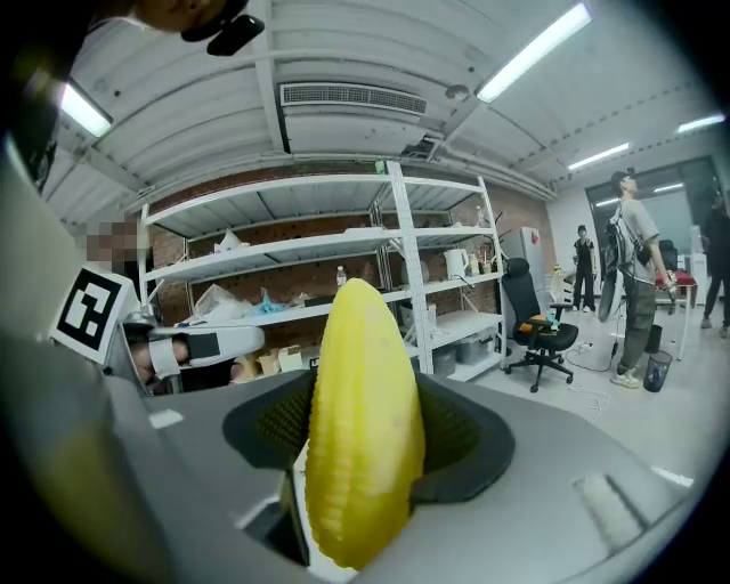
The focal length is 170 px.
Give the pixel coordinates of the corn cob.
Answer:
(361, 434)

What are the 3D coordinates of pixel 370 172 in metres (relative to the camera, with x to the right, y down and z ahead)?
(0.035, -1.287, 1.687)

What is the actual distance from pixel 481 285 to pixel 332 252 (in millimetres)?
1937

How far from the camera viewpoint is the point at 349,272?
164.9 cm

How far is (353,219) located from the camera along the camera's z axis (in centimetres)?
163.7

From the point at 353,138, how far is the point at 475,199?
183.9 centimetres

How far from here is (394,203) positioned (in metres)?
1.55

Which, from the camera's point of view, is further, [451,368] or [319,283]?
[319,283]

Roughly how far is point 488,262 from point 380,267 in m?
1.01

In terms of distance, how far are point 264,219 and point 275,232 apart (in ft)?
0.51

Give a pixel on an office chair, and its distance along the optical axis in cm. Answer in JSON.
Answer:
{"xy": [519, 292], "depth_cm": 124.6}

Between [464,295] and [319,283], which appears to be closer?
[319,283]

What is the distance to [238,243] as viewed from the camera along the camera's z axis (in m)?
1.11

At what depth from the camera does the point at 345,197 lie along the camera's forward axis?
1312mm

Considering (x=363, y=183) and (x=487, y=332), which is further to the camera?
(x=487, y=332)

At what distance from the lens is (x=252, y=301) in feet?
4.69

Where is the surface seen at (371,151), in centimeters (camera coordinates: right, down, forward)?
(4.6, -146.7, 153.6)

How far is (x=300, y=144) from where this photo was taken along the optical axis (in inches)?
50.18

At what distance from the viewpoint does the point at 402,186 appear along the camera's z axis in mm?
1098
